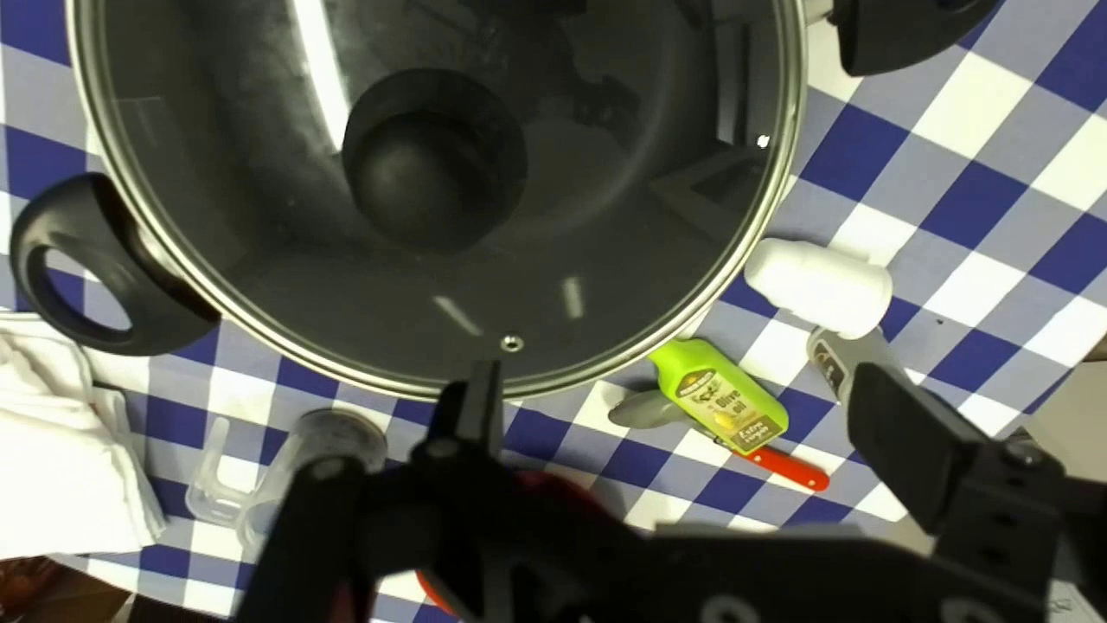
direct distance the lid at (451, 183)–the dark knob at (420, 170) = 1.0cm.
the lid camera distance = 18.4cm.
required jaw opening for the dark knob = 4.1cm.
the dark knob depth from viewpoint = 18.3cm.
